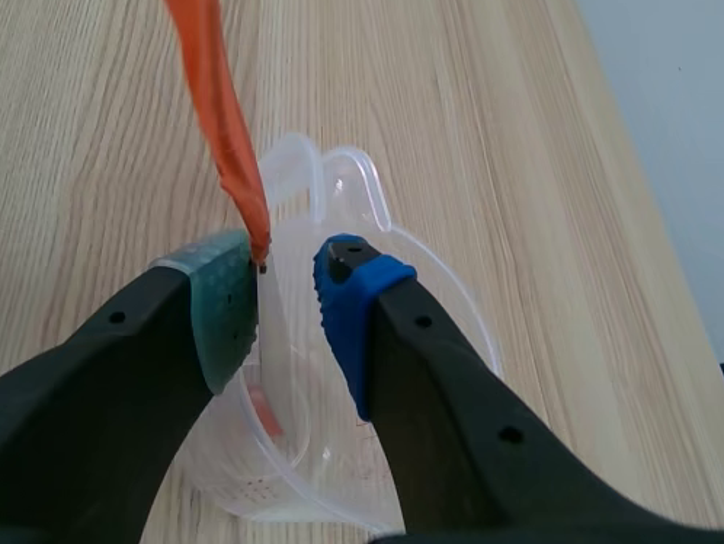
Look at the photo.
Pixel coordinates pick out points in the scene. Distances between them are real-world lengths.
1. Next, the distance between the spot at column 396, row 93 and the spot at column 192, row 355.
0.314 metres.
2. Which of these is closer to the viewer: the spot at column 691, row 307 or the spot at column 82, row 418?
The spot at column 82, row 418.
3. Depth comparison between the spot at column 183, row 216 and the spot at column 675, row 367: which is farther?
The spot at column 675, row 367.
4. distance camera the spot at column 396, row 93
0.376 metres.
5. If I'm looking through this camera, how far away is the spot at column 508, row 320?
0.341 metres.
